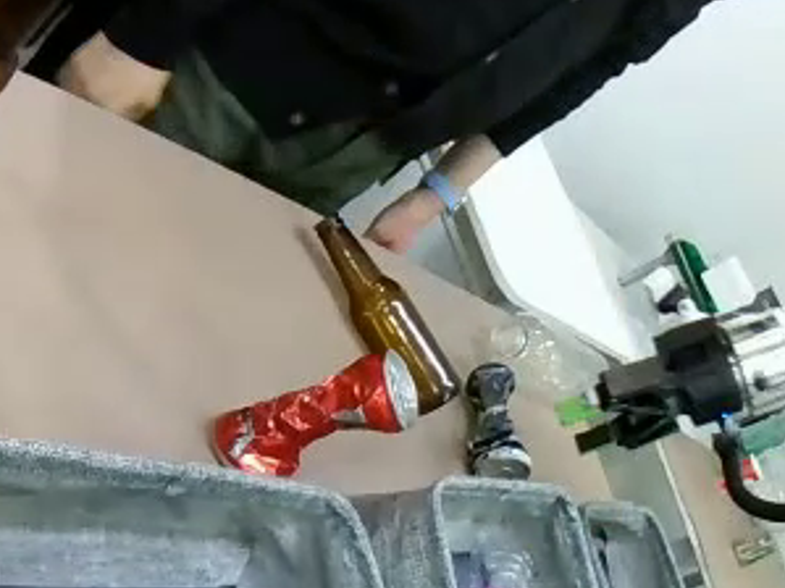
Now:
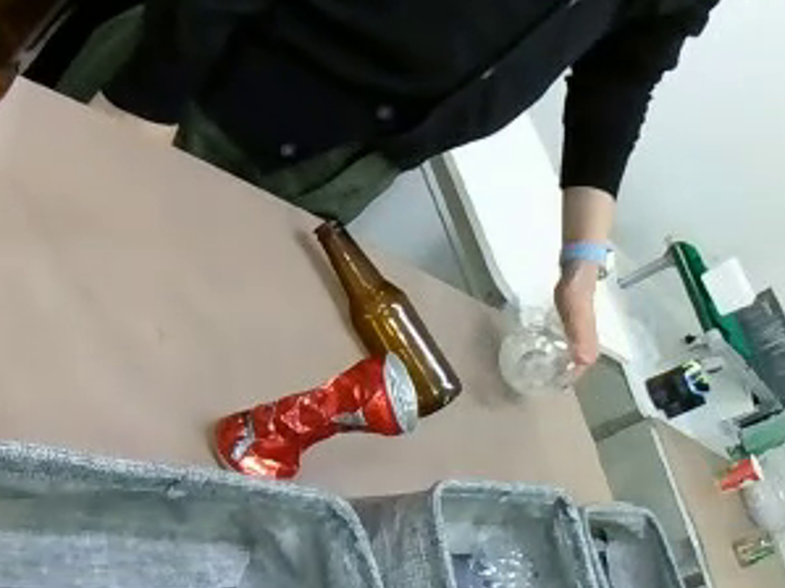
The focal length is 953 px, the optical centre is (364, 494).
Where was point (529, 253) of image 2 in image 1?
[528, 251]
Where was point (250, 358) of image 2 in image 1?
[250, 355]
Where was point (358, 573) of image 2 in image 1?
[358, 571]
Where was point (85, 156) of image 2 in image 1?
[84, 151]
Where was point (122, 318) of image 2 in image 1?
[121, 315]
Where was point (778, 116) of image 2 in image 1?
[778, 115]
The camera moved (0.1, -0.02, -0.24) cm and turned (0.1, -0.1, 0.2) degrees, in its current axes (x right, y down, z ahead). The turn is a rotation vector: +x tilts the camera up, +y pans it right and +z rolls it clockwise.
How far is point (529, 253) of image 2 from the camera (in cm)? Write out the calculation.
Match in image 1: (528, 251)
Lens distortion: too large to triangulate
Estimated depth ≈ 141.1 cm
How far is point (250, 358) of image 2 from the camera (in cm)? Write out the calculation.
Match in image 1: (250, 355)
Lens distortion: small
Without the rotation = (250, 355) rotated by (-0.1, 0.1, -0.2) degrees = (251, 357)
Parallax in x = 251 − 250 = 1 px, too small to triangulate
Estimated depth ≈ 67.8 cm
